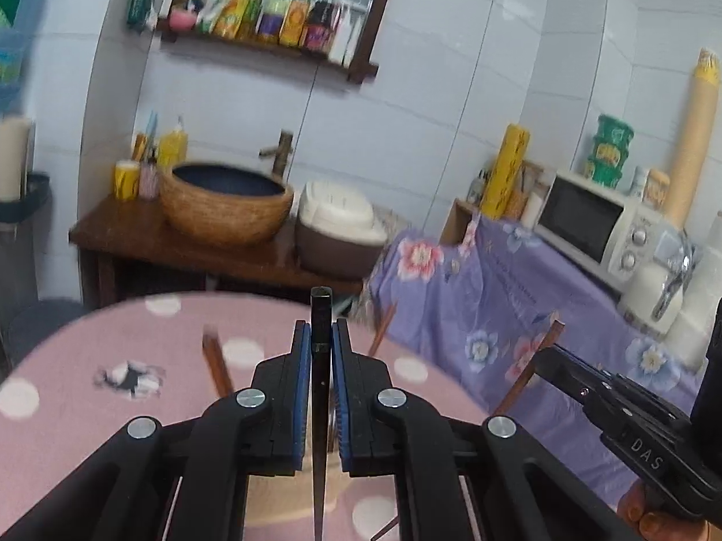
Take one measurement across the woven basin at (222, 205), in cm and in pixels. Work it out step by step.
Physical size: about 35.0 cm
Edges: (159, 193), (287, 217)
Apparent size = sqrt((287 - 159)^2 + (217 - 193)^2) = 130 px
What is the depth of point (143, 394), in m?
0.41
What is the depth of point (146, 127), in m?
1.07
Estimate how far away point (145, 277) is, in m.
1.00
